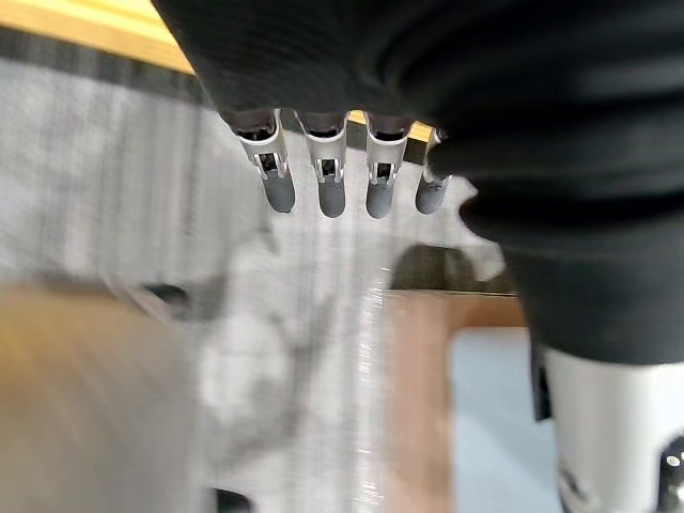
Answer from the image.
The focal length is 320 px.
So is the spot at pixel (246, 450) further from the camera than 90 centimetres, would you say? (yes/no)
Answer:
no
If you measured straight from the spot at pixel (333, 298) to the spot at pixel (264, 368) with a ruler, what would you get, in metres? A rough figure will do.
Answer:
0.16 metres
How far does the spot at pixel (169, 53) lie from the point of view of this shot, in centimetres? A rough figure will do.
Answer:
32 centimetres
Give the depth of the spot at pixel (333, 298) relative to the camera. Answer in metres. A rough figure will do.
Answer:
0.58 metres
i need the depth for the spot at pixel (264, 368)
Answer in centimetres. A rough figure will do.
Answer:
53 centimetres
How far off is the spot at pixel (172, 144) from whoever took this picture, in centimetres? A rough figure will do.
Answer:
48 centimetres
